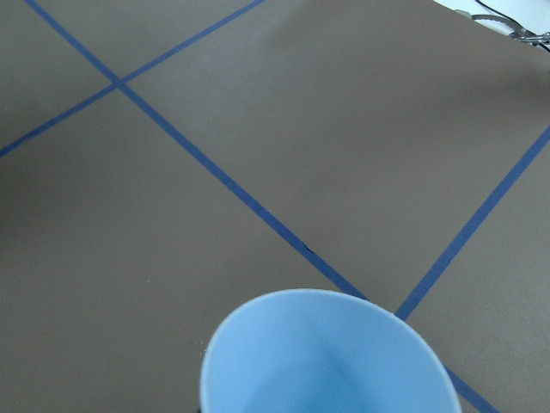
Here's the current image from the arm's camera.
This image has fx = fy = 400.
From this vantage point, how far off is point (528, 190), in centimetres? 40.0 cm.
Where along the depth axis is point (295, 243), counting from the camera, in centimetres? 37.6 cm.
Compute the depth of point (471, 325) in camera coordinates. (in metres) 0.329 m.
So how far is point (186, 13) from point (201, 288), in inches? 17.2 in.
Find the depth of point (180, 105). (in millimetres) 486 mm.
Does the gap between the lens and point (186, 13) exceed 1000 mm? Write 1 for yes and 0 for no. 0
